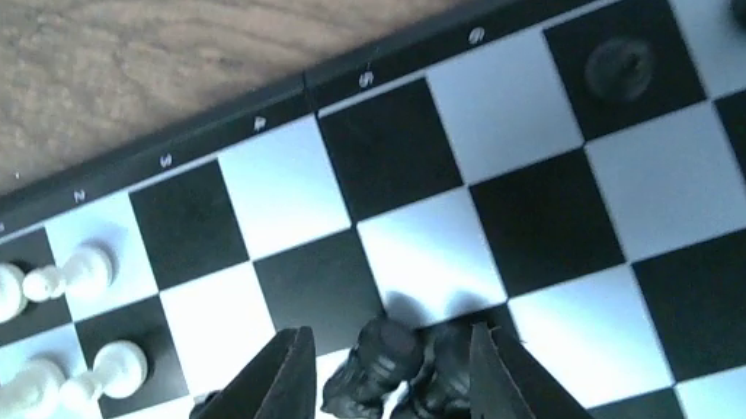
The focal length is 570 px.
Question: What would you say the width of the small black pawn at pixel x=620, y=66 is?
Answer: 16 millimetres.

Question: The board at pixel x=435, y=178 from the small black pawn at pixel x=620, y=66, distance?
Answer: 54 millimetres.

